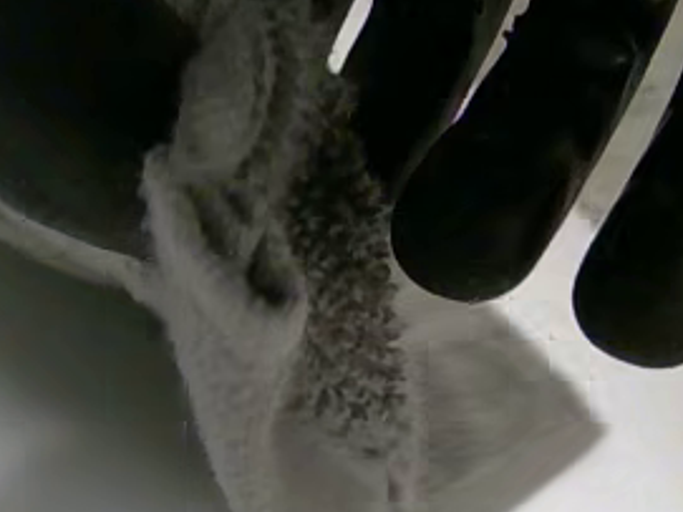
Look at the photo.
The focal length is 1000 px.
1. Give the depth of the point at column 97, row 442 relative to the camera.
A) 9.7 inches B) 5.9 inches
A
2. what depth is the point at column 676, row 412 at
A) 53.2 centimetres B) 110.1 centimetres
A
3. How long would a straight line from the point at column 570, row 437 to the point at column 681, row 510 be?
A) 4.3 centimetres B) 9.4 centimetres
B
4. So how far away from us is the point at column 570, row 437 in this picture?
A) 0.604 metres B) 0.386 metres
B
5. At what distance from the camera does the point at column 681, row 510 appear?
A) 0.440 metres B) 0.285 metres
A
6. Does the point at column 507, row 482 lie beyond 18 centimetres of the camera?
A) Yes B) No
A
